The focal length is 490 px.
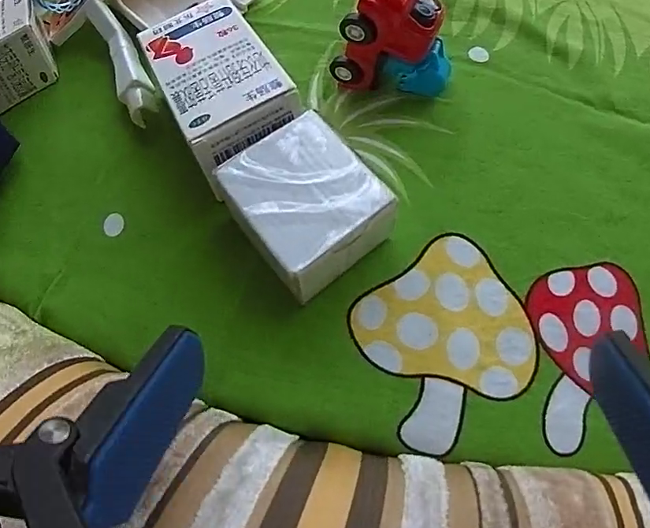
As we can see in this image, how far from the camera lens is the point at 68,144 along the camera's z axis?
0.196m

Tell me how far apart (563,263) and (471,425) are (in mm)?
69

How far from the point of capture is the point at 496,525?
0.104 meters

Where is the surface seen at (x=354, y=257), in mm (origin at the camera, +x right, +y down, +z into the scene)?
(10, -2, 161)

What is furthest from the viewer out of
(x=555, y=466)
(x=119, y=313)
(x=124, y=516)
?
(x=119, y=313)

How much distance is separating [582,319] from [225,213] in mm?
136

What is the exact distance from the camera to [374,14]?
0.502 ft

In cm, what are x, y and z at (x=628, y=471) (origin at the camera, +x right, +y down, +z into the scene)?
(10.0, 7.7, 13.4)

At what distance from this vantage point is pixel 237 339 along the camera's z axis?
16.2 centimetres

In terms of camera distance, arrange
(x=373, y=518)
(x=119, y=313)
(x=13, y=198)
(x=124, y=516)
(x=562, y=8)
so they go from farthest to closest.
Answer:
(x=562, y=8)
(x=13, y=198)
(x=119, y=313)
(x=373, y=518)
(x=124, y=516)

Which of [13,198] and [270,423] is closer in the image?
[270,423]

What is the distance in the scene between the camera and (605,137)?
0.181 meters

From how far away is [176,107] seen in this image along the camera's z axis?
0.149 m

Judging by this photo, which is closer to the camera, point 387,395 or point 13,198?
point 387,395

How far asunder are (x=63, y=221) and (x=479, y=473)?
0.179m

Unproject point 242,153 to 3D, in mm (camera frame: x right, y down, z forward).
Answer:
(-26, -34, 148)

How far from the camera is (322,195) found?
0.466 feet

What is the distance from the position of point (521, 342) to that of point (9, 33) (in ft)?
0.828

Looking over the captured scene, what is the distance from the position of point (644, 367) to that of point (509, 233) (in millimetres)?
92

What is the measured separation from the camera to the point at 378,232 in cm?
15.5

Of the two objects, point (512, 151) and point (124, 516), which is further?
point (512, 151)

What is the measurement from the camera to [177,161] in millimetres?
188

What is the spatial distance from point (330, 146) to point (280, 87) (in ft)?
0.087
